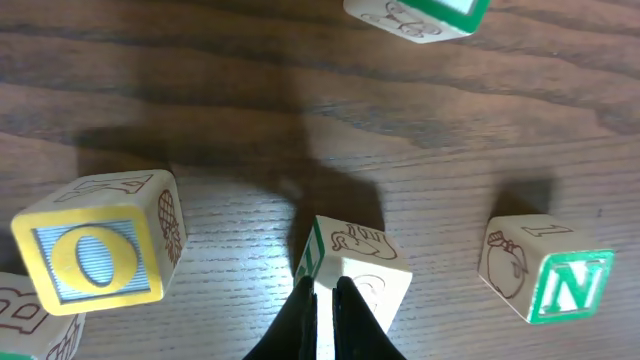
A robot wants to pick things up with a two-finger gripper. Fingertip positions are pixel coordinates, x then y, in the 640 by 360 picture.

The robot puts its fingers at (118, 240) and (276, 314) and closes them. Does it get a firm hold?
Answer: No

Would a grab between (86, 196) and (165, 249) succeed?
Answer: No

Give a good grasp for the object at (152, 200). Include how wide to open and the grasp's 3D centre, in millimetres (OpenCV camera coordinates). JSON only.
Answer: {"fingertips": [[29, 165], [208, 271]], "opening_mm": 61, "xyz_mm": [-62, 14, 103]}

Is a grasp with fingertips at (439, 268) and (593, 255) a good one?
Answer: Yes

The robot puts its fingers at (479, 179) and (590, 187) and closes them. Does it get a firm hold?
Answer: No

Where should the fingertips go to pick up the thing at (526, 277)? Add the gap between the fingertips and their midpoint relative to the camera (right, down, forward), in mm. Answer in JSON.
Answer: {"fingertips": [[504, 312], [530, 186]], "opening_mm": 61, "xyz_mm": [82, 31, 136]}

